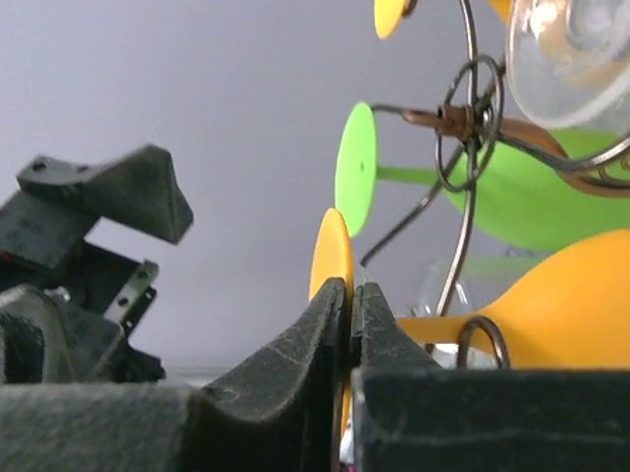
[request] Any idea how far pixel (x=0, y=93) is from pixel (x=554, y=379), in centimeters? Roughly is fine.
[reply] 68 centimeters
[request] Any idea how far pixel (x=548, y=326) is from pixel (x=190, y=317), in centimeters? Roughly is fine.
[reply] 65 centimeters
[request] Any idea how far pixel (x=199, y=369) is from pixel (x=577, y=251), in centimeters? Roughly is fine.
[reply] 69 centimeters
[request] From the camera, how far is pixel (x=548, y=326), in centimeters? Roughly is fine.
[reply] 15 centimeters
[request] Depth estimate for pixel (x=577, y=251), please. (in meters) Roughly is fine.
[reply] 0.18 meters
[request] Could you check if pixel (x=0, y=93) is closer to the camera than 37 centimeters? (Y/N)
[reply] N
